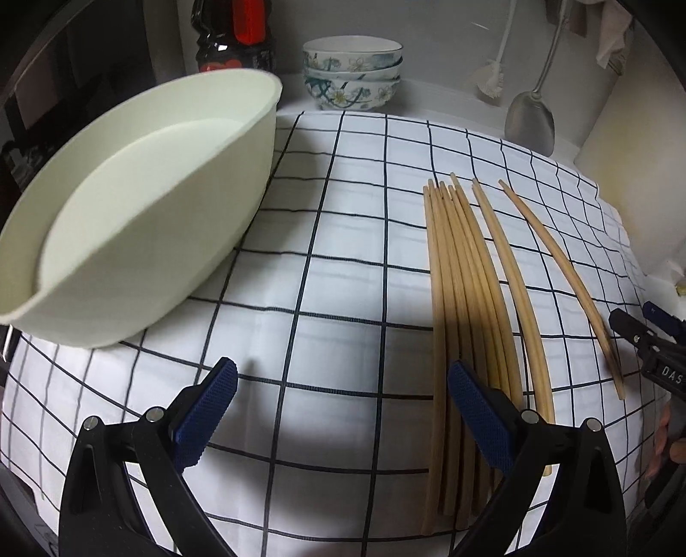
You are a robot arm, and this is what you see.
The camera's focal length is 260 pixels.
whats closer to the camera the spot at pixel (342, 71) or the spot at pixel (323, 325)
Should be the spot at pixel (323, 325).
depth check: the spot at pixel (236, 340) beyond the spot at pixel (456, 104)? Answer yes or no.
no
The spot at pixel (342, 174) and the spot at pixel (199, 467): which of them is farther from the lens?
It would be the spot at pixel (342, 174).
